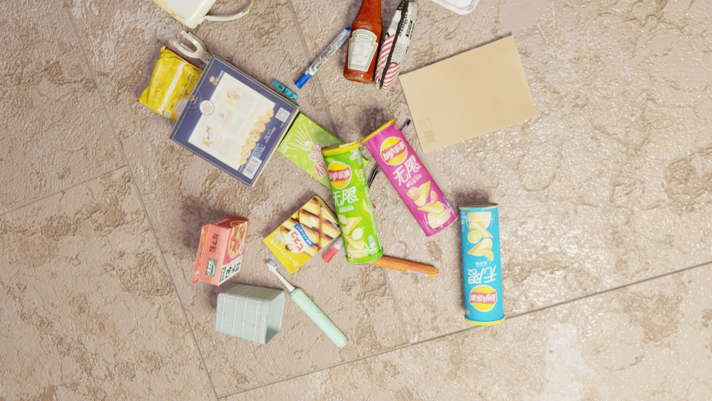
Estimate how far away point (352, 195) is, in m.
0.883
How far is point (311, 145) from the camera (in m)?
0.950
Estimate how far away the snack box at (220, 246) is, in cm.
96.8
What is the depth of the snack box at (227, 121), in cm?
96.0
